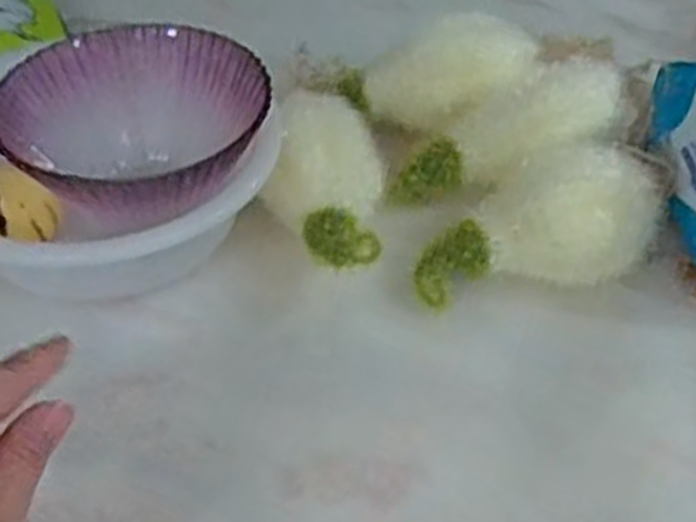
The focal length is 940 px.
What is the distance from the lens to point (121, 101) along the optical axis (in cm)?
57.1

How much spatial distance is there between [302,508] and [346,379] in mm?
82

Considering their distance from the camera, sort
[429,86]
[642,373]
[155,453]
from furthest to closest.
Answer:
[429,86]
[642,373]
[155,453]

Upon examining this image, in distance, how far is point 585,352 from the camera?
0.493m

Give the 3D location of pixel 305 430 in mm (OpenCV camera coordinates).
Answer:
(-21, 84, 456)

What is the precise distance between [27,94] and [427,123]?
239mm

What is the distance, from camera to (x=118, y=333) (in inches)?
19.64

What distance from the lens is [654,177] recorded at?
53.7cm

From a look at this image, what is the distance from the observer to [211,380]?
0.483 m

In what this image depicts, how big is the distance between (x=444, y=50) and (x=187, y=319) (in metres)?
0.229

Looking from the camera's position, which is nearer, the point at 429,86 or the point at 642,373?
the point at 642,373

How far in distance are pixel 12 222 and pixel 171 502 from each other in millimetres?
192

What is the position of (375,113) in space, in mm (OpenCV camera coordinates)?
(16, -92, 622)

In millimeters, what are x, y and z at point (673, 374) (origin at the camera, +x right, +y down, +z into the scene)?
(165, 59, 483)

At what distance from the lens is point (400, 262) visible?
0.542 metres

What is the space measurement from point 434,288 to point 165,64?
0.215 metres

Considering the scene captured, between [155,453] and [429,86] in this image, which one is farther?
[429,86]

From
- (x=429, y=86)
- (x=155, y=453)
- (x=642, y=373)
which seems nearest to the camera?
(x=155, y=453)

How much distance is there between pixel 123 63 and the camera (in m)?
0.575

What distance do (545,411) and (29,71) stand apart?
1.122ft

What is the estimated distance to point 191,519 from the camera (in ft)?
1.350

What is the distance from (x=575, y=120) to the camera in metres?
0.559
